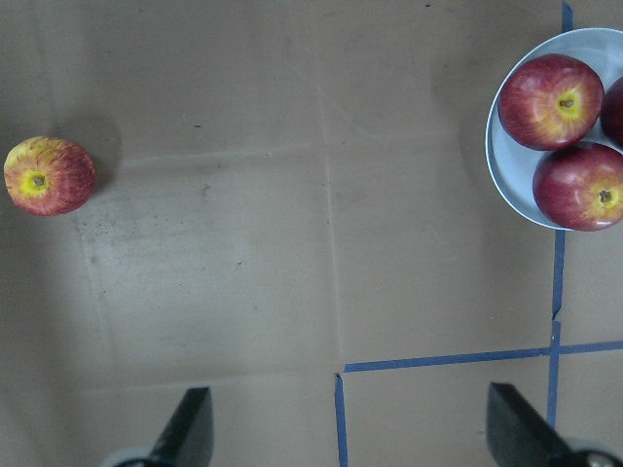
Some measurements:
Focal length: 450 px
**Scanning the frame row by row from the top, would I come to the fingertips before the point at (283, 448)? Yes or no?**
Yes

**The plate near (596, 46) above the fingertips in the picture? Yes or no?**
Yes

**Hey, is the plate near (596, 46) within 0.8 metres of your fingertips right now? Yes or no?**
Yes

